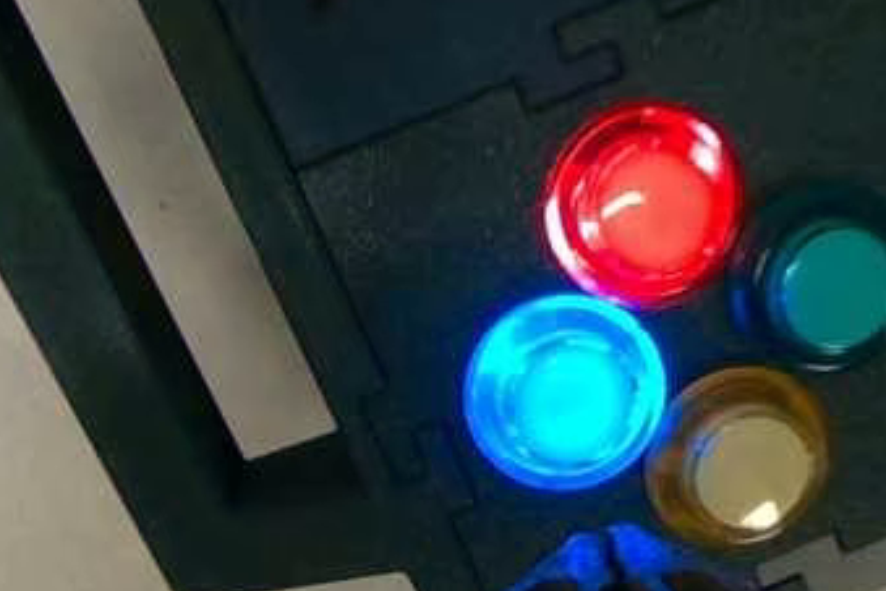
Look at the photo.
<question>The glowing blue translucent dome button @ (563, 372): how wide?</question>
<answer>3.3 cm.</answer>
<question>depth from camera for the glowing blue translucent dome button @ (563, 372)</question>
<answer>18.0 cm.</answer>
